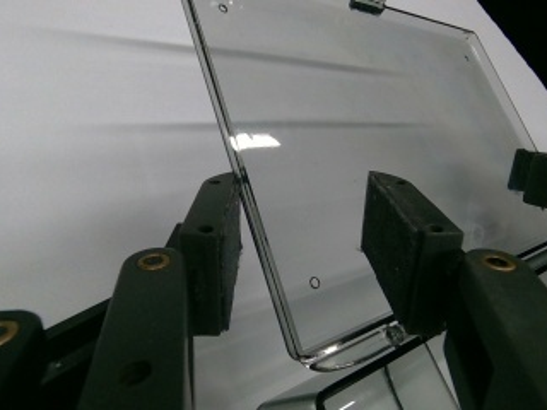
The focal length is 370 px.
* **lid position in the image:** (361, 103)
